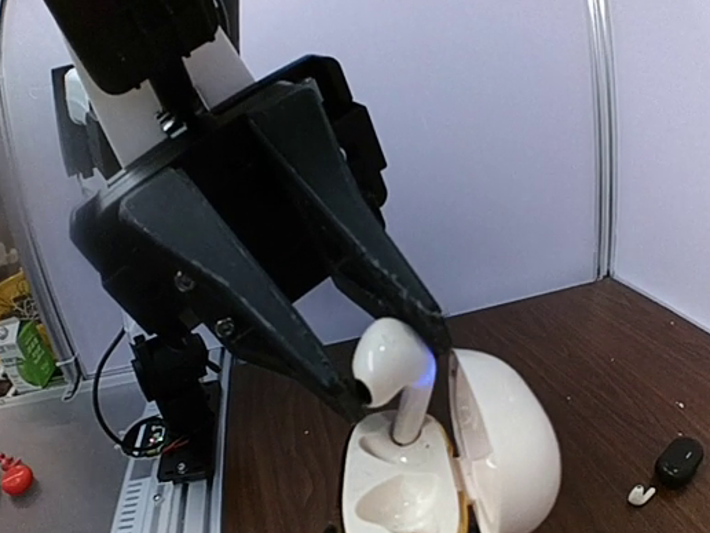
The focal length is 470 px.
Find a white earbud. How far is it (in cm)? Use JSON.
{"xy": [394, 361], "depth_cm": 8.6}
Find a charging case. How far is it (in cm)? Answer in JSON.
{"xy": [409, 496], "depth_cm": 8.0}
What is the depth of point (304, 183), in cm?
10.2
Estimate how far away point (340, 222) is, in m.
0.098
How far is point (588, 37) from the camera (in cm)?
70.4
